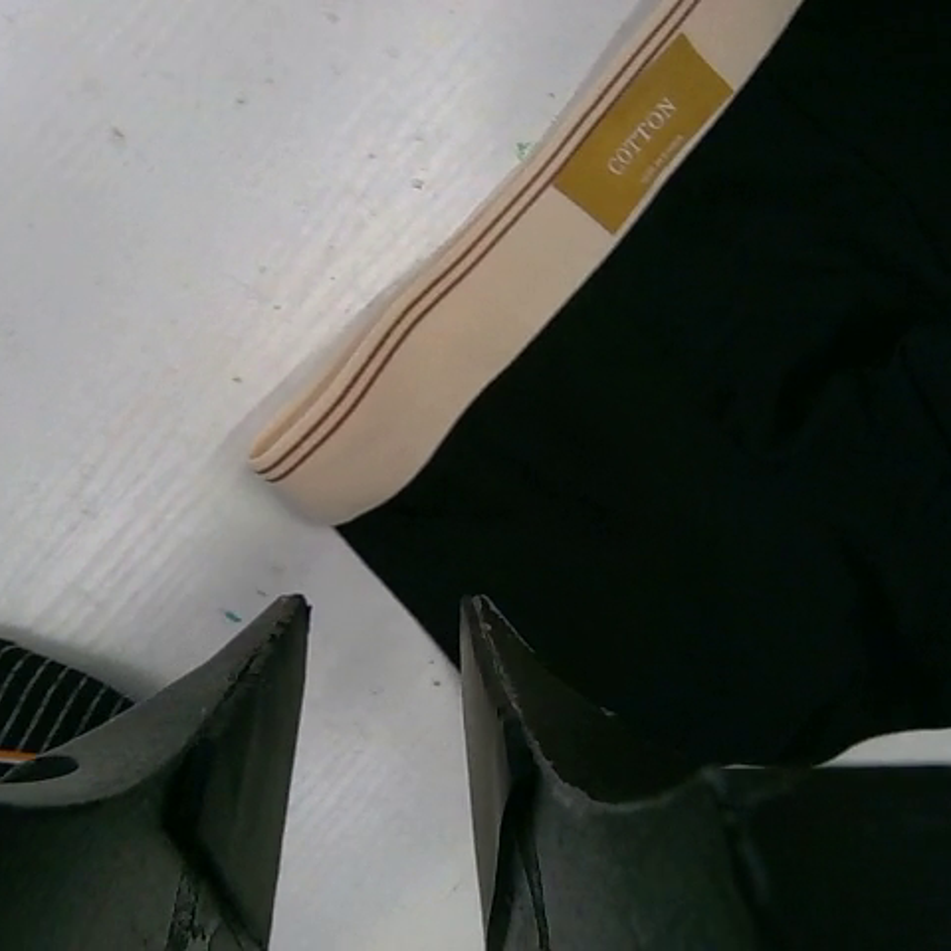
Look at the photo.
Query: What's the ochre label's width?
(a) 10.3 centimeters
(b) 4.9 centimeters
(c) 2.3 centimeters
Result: (c) 2.3 centimeters
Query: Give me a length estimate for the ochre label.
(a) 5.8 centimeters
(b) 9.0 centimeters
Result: (a) 5.8 centimeters
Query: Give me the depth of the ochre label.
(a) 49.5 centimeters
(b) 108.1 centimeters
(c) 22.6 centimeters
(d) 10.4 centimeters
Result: (c) 22.6 centimeters
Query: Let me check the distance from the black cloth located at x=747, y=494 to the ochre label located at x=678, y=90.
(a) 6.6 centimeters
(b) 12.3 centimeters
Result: (b) 12.3 centimeters
